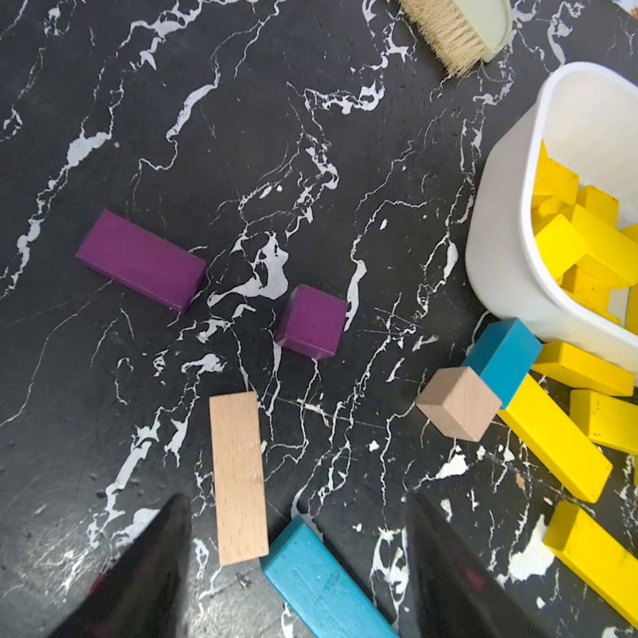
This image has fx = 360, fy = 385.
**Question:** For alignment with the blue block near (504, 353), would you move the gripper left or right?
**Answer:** Right

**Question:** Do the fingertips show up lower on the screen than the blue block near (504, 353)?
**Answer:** Yes

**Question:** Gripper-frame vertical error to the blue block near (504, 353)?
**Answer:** 3.1cm down

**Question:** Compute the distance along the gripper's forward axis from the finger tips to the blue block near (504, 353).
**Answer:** 12.0cm

